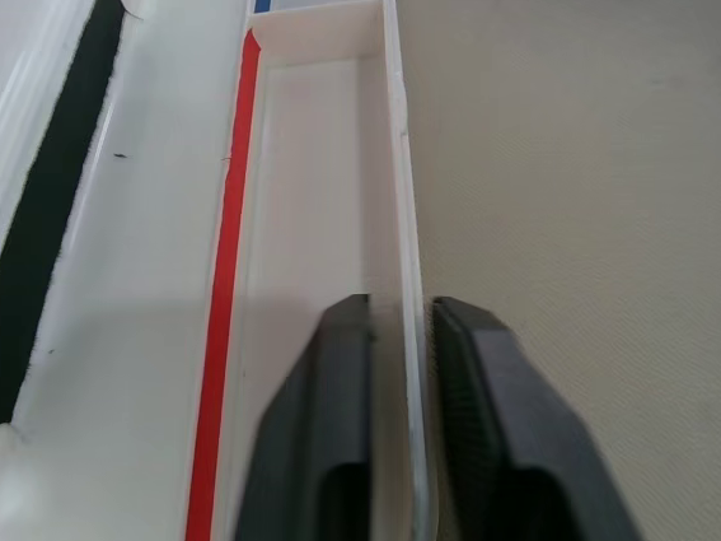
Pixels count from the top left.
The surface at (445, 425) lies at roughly 9cm from the camera.
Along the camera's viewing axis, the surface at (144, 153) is 14cm out.
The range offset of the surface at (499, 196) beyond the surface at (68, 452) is 2cm.
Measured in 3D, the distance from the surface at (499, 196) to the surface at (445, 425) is 6cm.
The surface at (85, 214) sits 13cm from the camera.
